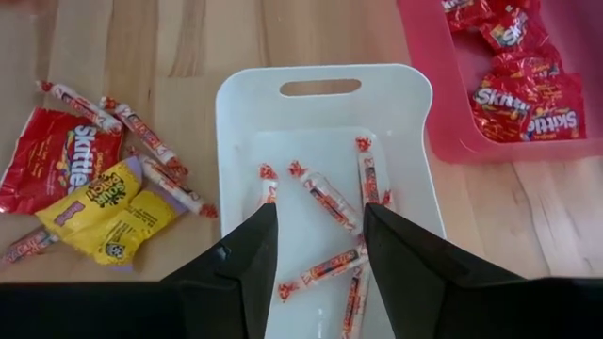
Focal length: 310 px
Question: Kindly provide the distance between point (154, 59) and point (73, 280). Report lengths in centimetres. Just the number.
Answer: 19

Question: Kindly provide the distance between point (490, 231) and point (194, 50). Report lengths in centimetres. Just the number.
Answer: 30

Question: Kindly provide the distance between point (208, 182) and point (590, 142). Report lengths in centimetres. Just the number.
Answer: 29

Question: what is distance of point (154, 59) to the camera
Report lengths in centimetres. Just the number.
Answer: 27

Question: Point (194, 50) or point (73, 280): which one is farther away from the camera?
Answer: point (194, 50)

Question: the depth at point (208, 182)? Report lengths in centimetres. Just the number.
Answer: 24

Question: Which of point (560, 128) and point (590, 142) is at the front, depth-wise?
Answer: point (590, 142)

